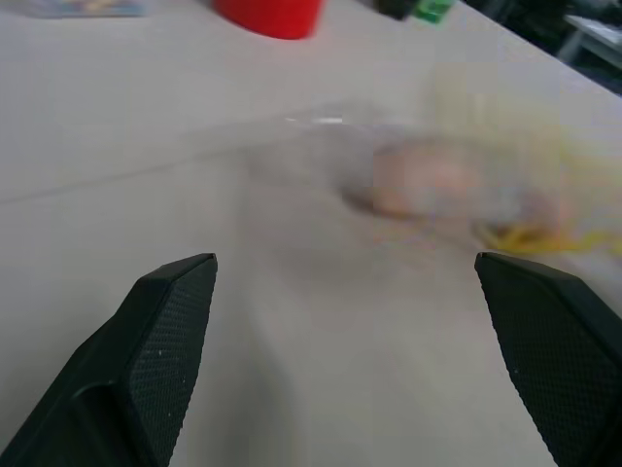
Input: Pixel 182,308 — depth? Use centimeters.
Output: The depth is 7.6 centimeters.
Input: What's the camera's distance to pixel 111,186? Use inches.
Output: Close to 7.2 inches.
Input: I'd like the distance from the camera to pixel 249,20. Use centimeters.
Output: Maybe 36.1 centimeters.
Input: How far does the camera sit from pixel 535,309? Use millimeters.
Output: I'd estimate 75 millimeters.
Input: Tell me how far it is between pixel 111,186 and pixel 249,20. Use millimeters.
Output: It comes to 257 millimeters.
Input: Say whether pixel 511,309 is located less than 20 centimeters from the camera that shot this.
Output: Yes.
